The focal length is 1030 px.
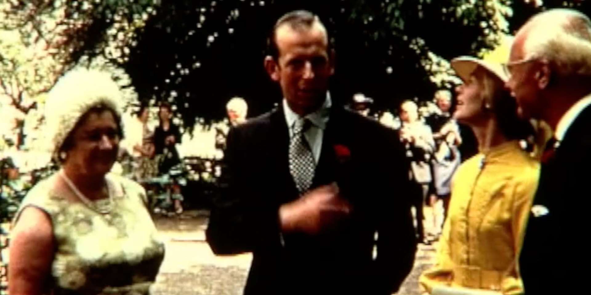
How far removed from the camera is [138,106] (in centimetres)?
1947

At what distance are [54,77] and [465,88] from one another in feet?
62.2

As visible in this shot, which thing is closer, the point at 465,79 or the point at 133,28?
the point at 465,79

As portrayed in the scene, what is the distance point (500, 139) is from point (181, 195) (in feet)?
44.8

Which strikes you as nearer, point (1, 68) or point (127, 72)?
point (127, 72)

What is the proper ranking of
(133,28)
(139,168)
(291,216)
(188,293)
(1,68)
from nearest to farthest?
(291,216) < (188,293) < (139,168) < (133,28) < (1,68)

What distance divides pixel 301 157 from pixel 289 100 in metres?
0.18

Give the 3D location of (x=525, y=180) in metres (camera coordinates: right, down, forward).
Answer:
(0.83, 0.12, 3.70)

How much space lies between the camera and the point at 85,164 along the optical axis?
10.9 ft

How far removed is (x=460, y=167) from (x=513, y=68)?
1186 mm

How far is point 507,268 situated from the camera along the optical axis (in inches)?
144

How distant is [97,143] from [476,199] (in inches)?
54.6

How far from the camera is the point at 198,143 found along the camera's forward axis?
987 inches

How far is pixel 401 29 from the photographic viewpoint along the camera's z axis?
1662 centimetres

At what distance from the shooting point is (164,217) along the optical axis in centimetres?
1633

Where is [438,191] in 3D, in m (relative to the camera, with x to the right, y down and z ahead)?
(1.65, 0.51, 11.85)

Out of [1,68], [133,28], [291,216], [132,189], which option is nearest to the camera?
[291,216]

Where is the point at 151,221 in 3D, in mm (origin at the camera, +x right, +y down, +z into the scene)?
(-502, 257, 3588)

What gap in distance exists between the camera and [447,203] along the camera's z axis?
39.4 feet

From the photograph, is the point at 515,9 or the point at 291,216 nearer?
the point at 291,216

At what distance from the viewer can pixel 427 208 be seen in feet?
54.1

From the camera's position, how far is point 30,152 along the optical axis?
6.69 m

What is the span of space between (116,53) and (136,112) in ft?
3.86
